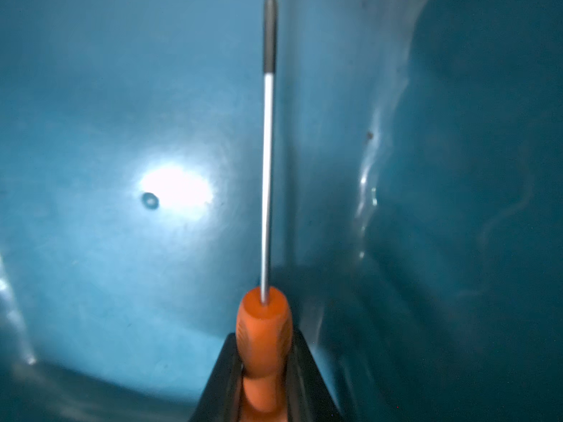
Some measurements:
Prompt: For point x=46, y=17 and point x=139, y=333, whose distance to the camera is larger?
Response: point x=139, y=333

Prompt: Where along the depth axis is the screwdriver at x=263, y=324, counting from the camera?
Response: 6.8 centimeters

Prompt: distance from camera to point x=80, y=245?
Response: 8.0 centimeters

